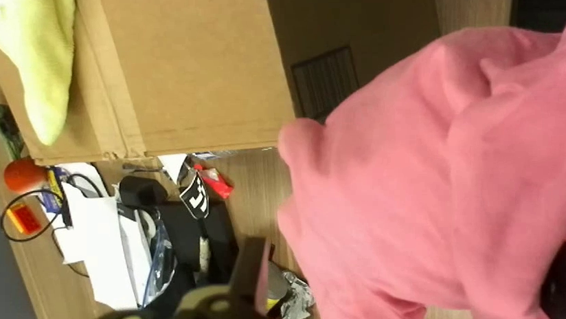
Roughly how far is the spot at pixel (207, 117) from the spot at pixel (185, 82) in the actual scene? Report lengths in inches. Roughly is fine. The distance is about 1 in.
Which one is more distant from the lens: the spot at pixel (357, 276) or the spot at pixel (185, 82)? The spot at pixel (185, 82) lies farther out.
How much more depth does the spot at pixel (82, 194) have than the spot at pixel (513, 252)? Report lengths in inches. Roughly is fine. 35 in more distance.
How far back from the lens is the spot at pixel (436, 288)? Report lengths in inches. Roughly is fine. It's roughly 8 in from the lens.
Calculate the distance from the spot at pixel (513, 252) to the spot at pixel (82, 194). Report lengths in inches. Roughly is fine. That's roughly 39 in.
The spot at pixel (207, 117) is less than 8 in from camera, true? No
what depth is the spot at pixel (339, 56) at
Report lengths in inches. Roughly is fine. Depth: 14 in.
Estimate, in the real 3D scene, the distance from the spot at pixel (339, 56) to the spot at pixel (436, 288). Report lengths in inches. Roughly is fine. About 8 in.
